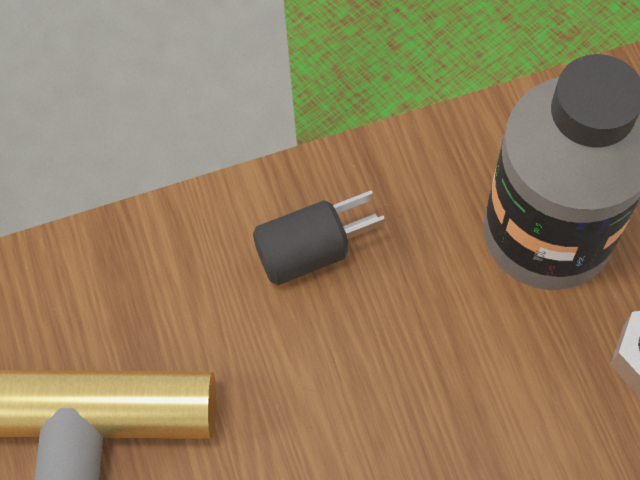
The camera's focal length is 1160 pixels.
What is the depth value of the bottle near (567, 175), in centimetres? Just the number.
41.3
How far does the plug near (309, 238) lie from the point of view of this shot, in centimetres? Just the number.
47.4
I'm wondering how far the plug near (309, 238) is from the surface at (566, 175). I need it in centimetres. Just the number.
11.3
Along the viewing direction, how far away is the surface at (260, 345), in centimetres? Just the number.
48.4
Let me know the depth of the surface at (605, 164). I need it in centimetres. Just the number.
40.9
